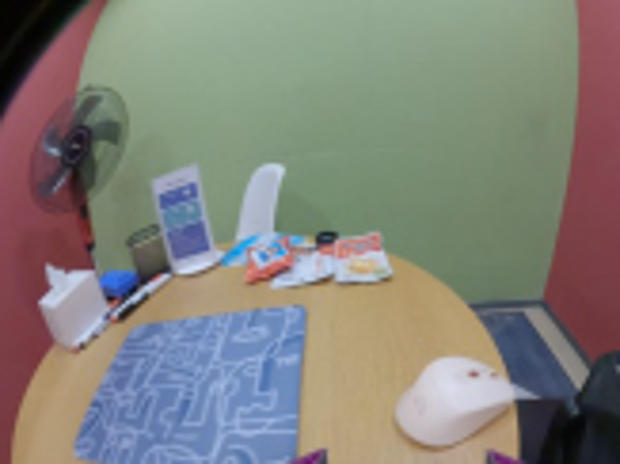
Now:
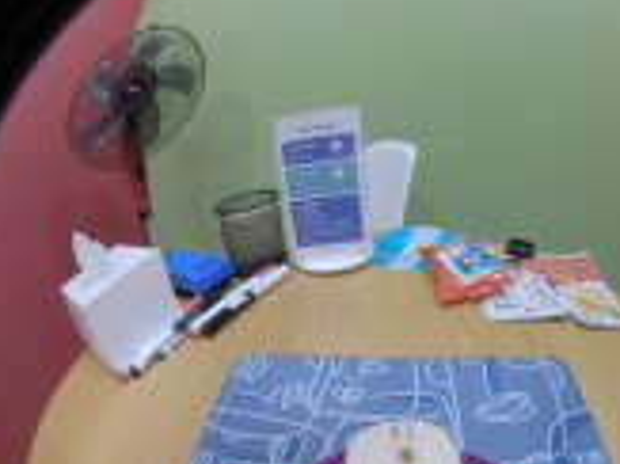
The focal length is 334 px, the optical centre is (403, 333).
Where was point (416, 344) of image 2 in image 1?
[220, 307]
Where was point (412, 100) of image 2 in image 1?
[295, 122]
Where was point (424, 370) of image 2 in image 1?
[216, 320]
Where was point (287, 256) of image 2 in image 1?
[169, 268]
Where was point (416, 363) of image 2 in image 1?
[215, 317]
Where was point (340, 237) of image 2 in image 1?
[196, 250]
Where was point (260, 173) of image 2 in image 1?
hidden
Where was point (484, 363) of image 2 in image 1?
[252, 312]
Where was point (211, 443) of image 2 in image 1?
[113, 367]
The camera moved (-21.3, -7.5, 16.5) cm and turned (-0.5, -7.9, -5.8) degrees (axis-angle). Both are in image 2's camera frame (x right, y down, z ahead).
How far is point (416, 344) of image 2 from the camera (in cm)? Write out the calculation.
In image 1: (220, 307)
Lens distortion: too large to triangulate
Depth by eye ≈ 30.3 cm
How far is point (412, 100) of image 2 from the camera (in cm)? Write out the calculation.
In image 1: (295, 122)
Lens distortion: too large to triangulate
Depth by eye ≈ 89.7 cm
